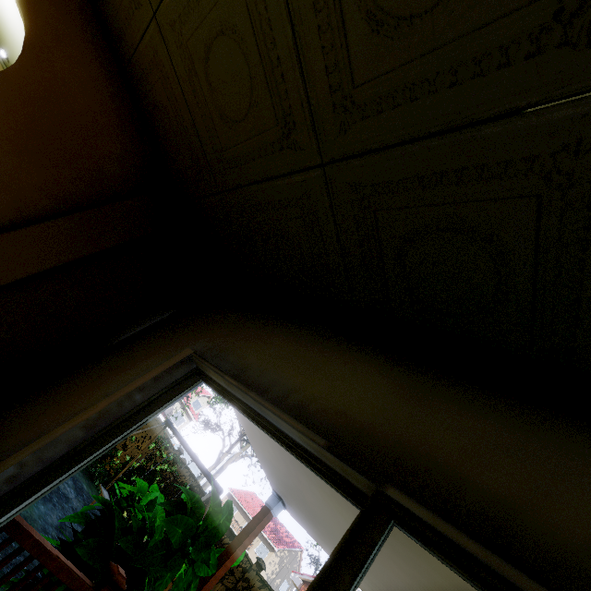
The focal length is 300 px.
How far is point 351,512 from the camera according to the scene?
2.24m

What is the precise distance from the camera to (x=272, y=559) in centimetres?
4062

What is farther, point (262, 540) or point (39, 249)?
point (262, 540)

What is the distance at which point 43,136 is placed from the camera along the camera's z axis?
2.04 metres

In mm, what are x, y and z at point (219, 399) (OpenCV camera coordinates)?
(-4713, 6427, 18281)

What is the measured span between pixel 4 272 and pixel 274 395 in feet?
6.68

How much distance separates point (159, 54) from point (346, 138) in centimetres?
149

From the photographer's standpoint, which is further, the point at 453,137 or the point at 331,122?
the point at 331,122

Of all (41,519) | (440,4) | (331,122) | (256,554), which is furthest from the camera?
(256,554)

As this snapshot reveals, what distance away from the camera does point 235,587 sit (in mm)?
7855

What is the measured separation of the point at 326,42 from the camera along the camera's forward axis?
42.3 inches

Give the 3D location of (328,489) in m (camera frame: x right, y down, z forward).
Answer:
(0.26, 1.57, 2.38)

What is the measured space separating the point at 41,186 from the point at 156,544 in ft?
10.4

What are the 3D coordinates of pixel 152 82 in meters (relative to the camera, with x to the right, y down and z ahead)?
(-0.98, -1.46, 2.03)

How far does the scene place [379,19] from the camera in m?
0.92

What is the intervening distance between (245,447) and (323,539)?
58.4 meters

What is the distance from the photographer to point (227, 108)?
161 cm

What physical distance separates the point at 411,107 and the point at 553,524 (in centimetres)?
122

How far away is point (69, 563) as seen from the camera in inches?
80.4

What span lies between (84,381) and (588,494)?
252 centimetres

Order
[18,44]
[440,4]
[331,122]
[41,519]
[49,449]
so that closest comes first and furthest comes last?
[440,4] < [331,122] < [49,449] < [18,44] < [41,519]

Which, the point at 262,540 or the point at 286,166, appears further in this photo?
the point at 262,540

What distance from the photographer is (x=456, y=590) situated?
1.63 meters
